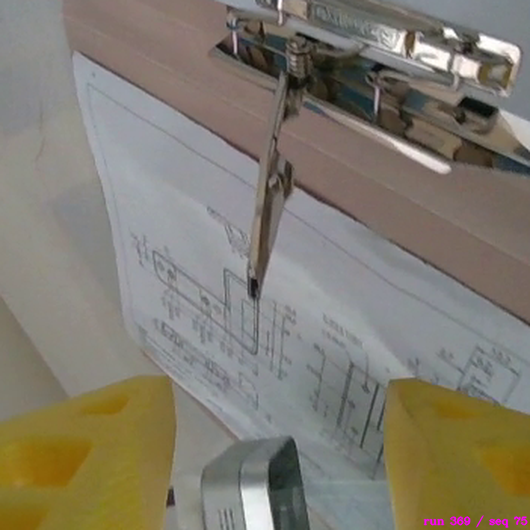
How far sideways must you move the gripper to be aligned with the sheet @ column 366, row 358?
right 30 millimetres
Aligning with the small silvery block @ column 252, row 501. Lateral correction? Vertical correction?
left 8 millimetres, down 99 millimetres
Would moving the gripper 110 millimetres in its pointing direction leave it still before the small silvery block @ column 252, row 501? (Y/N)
N
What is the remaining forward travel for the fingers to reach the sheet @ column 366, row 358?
roughly 89 millimetres
